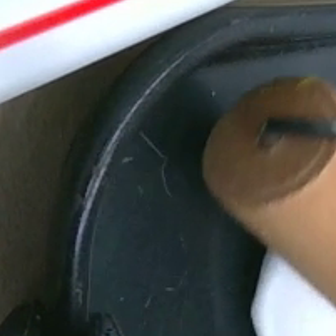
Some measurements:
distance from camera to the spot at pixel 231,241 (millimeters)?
175
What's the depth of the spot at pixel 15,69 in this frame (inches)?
3.7
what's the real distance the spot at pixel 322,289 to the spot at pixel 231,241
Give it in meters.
0.024
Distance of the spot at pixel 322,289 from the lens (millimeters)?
163
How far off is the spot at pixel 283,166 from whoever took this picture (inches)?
5.3
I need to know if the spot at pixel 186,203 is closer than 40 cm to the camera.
Yes.
